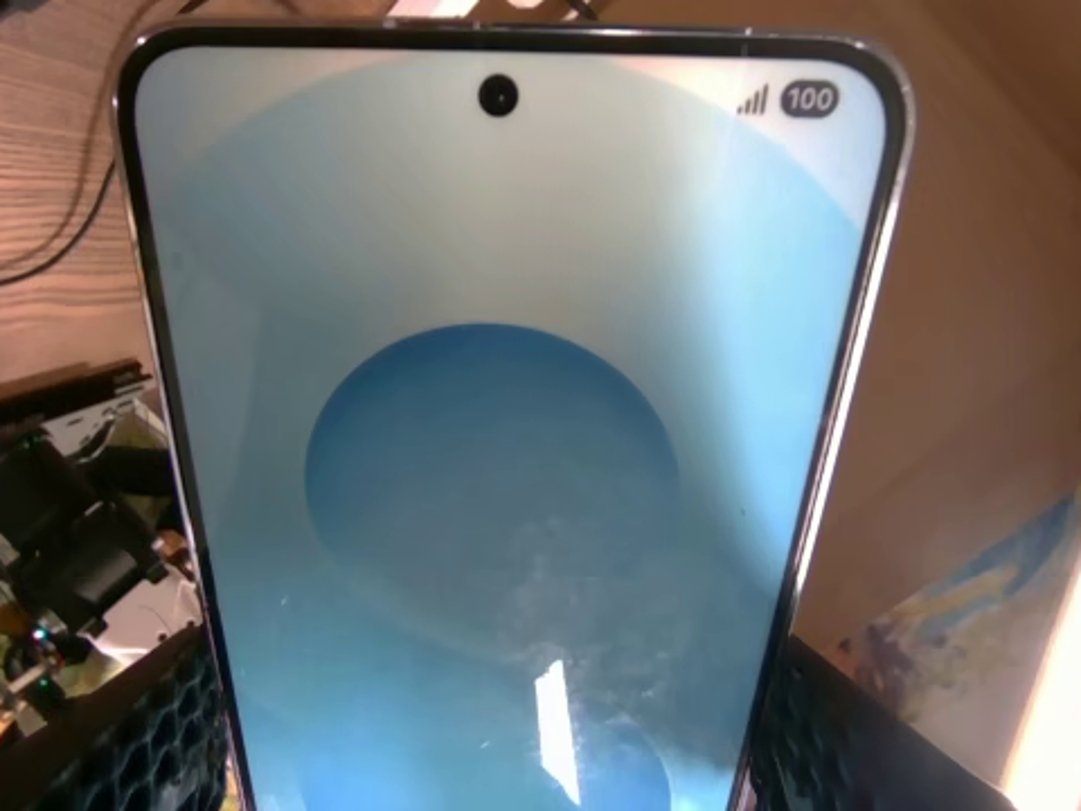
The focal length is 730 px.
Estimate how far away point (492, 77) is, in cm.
6.4
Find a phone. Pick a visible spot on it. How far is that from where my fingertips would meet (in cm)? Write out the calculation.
Where the fingertips would meet: pixel (491, 665), depth ≈ 9.5 cm
Phone: pixel (510, 237), depth ≈ 6.9 cm
Ahead = object depth - fingertip depth = 6.9 - 9.5 = -2.6 cm
Right of the fingertips ≈ 0.2 cm
Down from the fingertips ≈ -5.0 cm
Distance = √(ahead² + right² + down²) = √((-2.6)² + 0.2² + (-5.0)²) = 5.6 cm
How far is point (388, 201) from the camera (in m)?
0.07
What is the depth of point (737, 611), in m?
0.09
